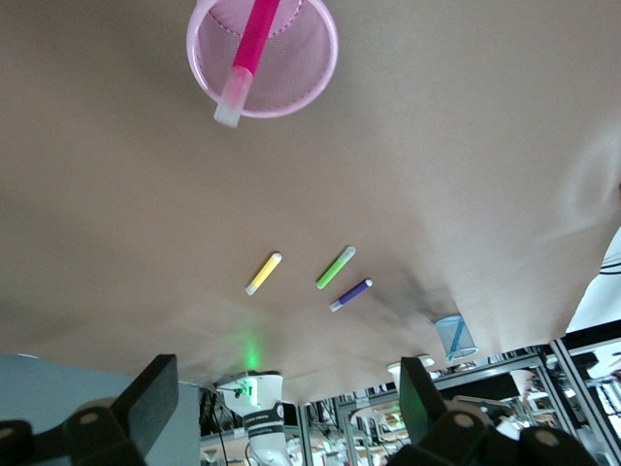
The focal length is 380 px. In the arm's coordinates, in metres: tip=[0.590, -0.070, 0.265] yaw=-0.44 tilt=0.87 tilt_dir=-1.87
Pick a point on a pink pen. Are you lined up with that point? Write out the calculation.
Pink pen: pixel (246, 60)
Going straight down, the gripper lands at: (246, 59)
Offset right in the image ≈ 0.002 m
Offset up in the image ≈ 0.045 m
Image right, in the arm's axes = (cos(yaw), sin(yaw)) = (cos(-0.44), sin(-0.44)) = (0.905, -0.426)
Image up, in the arm's axes = (-sin(yaw), cos(yaw)) = (0.426, 0.905)
Move = offset right × image right + offset up × image up = 0.002 × (0.905, -0.426) + 0.045 × (0.426, 0.905) = (0.021, 0.040) m
Target = tip + move = (0.590, -0.070) + (0.021, 0.040) = (0.611, -0.030) m
Length of the move = √(0.021² + 0.040²) = 0.045 m
Lined up (within 0.02 m)? 0.045 ≥ 0.02, so no
